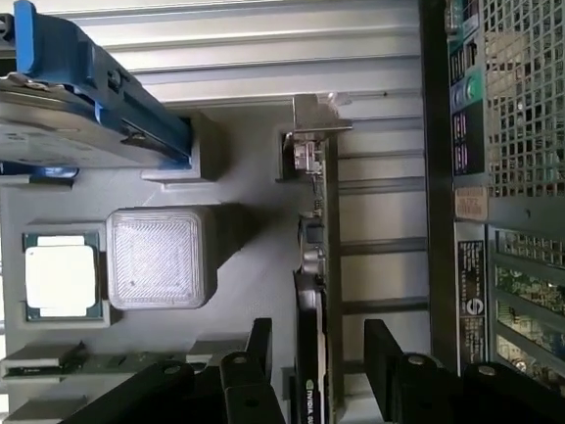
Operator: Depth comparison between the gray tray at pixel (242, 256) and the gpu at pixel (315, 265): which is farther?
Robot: The gray tray.
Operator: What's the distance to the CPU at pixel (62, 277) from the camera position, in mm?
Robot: 235 mm.
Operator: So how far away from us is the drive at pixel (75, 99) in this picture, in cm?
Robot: 11.2 cm.
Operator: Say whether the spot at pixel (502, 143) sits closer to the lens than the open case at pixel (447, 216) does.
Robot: Yes.
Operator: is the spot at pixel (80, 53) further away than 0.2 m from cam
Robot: No.
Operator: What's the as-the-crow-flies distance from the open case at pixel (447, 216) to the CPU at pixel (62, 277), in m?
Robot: 0.238 m.
